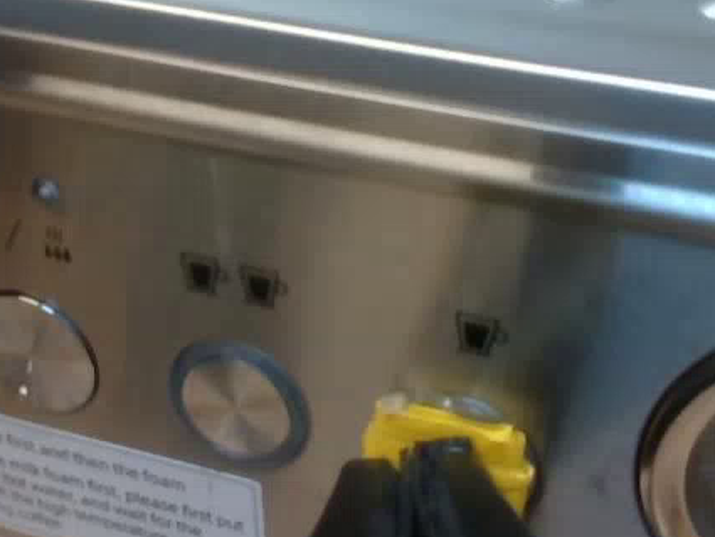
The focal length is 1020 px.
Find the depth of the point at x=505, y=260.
4.4 inches
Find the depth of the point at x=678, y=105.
3.9 inches
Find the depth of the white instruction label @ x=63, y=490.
6.5 inches
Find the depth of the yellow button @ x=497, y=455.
4.7 inches
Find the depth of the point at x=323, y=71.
4.3 inches
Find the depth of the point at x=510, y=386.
4.7 inches
